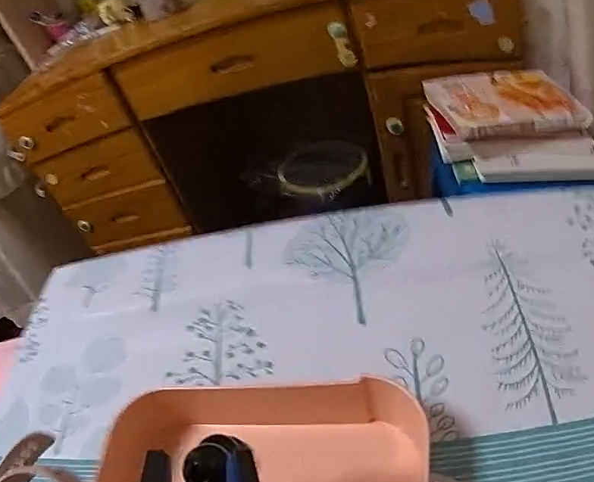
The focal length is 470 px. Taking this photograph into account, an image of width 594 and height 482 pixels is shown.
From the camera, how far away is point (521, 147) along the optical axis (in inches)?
25.85

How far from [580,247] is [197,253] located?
1.052 feet

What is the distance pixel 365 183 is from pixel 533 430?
1.012 metres

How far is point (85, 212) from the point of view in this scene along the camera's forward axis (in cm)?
114.6

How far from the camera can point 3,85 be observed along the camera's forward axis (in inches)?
41.46

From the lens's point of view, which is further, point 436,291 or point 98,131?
point 98,131

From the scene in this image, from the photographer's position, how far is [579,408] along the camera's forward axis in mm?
225

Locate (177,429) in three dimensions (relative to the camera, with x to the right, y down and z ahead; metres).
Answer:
(-0.072, 0.115, 0.261)

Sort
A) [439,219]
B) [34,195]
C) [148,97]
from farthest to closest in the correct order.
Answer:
1. [34,195]
2. [148,97]
3. [439,219]

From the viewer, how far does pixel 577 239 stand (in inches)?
12.41

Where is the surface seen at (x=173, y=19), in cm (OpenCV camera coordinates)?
(-24.6, -51.6, 94.3)

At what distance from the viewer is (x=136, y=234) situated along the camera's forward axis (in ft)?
3.928

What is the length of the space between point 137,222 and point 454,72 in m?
0.852

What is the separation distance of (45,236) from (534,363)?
49.91 inches

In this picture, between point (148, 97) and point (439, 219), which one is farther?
point (148, 97)

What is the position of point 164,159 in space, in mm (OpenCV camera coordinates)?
(-304, -202, 1066)

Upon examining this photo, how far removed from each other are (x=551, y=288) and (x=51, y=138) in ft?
3.454

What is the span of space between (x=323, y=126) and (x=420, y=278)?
1.026 meters

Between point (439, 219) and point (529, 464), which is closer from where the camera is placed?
point (529, 464)

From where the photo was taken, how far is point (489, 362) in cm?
26.3

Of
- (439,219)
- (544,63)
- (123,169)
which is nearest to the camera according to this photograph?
(439,219)

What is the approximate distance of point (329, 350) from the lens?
296 millimetres

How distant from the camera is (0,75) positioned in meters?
1.044
